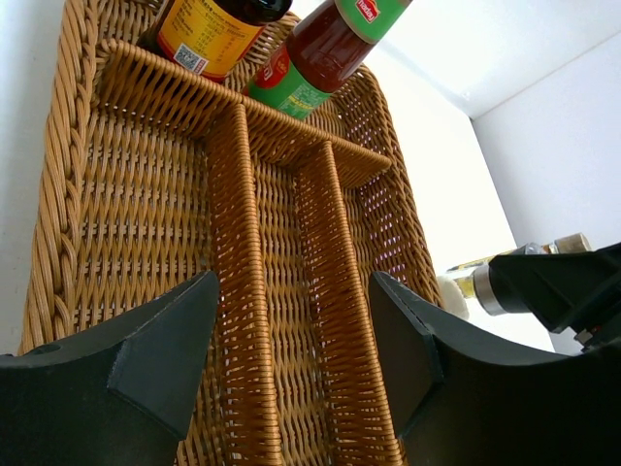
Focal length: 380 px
**Question:** The spot at pixel (405, 103) is how far from the camera?
**Answer:** It's 60.6 centimeters away.

**Question:** Guess how far the spot at pixel (61, 130) is from the lens.
**Answer:** Depth: 17.1 centimeters.

**Question:** Which sits in front relative to the camera, the spot at pixel (401, 410) or the spot at pixel (69, 67)?
**Answer:** Closer: the spot at pixel (401, 410)

